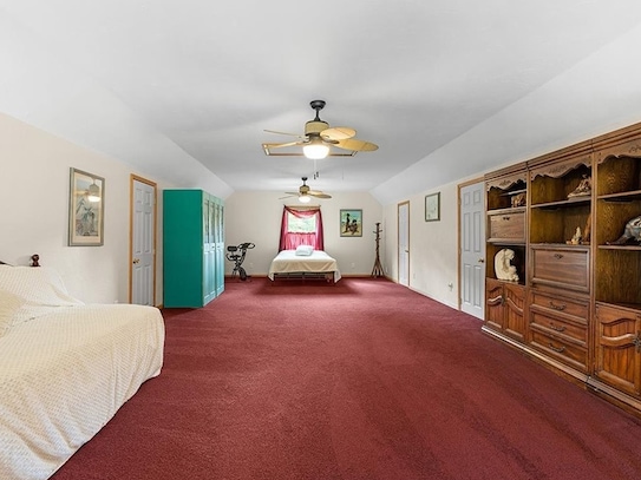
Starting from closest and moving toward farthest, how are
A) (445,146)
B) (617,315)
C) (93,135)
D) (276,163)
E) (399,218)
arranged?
(617,315) < (93,135) < (445,146) < (276,163) < (399,218)

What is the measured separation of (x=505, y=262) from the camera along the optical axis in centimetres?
406

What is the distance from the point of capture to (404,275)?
8481mm

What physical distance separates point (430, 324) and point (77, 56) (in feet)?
15.4

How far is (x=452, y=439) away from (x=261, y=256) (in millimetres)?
8190

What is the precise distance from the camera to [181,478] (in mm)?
1695

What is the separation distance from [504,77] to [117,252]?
14.9 ft

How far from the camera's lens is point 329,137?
322cm

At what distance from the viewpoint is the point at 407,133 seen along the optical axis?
4.47 m

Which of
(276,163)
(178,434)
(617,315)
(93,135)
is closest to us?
(178,434)

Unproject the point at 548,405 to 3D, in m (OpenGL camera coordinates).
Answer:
(1.60, -1.17, -2.54)

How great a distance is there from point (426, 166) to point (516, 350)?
11.1 feet

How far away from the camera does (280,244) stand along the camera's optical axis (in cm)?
990

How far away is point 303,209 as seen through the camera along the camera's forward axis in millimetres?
10042

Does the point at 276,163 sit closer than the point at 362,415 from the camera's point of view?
No

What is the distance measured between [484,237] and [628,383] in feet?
7.53

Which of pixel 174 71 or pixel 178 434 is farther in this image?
pixel 174 71

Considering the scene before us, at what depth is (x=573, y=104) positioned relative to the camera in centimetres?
302

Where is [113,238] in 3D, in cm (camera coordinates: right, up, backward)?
(-258, 2, -419)

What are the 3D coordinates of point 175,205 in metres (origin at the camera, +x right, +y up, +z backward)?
(-2.39, 0.56, -5.58)

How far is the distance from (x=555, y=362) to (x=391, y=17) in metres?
3.07

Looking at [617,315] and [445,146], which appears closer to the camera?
[617,315]

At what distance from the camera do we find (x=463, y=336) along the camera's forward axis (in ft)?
13.8
